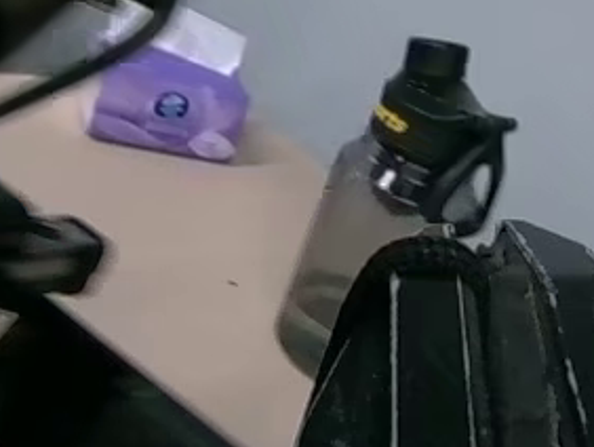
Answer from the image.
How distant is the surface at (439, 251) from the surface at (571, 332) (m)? 0.017 meters.
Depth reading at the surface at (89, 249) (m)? 0.156 meters.
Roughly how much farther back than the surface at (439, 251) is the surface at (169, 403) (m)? 0.065 meters.
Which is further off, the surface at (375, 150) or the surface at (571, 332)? The surface at (375, 150).
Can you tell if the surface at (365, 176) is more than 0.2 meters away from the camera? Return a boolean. True
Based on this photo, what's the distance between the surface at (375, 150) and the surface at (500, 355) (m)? 0.386 meters.
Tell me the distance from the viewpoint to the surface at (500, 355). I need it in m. 0.070 meters.
